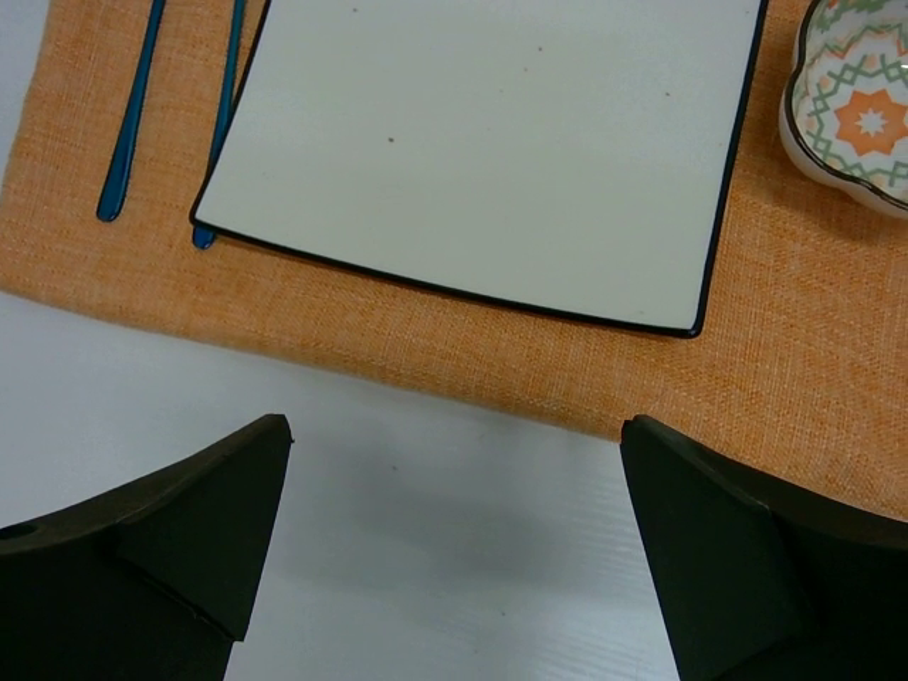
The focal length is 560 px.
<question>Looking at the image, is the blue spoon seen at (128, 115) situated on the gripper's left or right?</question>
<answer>Left.</answer>
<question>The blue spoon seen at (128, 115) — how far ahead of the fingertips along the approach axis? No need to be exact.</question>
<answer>Approximately 7 in.</answer>
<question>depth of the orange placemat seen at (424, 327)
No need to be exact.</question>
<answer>Approximately 9 in.</answer>
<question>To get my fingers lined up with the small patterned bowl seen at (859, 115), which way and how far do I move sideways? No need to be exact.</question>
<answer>Right: 7 in.</answer>
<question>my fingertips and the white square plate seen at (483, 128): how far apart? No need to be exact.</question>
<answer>Approximately 6 in.</answer>
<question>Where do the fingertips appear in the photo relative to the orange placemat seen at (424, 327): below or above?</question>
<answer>Below.</answer>
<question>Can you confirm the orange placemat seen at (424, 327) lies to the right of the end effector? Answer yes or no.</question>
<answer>No.</answer>
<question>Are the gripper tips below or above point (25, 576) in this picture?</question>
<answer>Above.</answer>
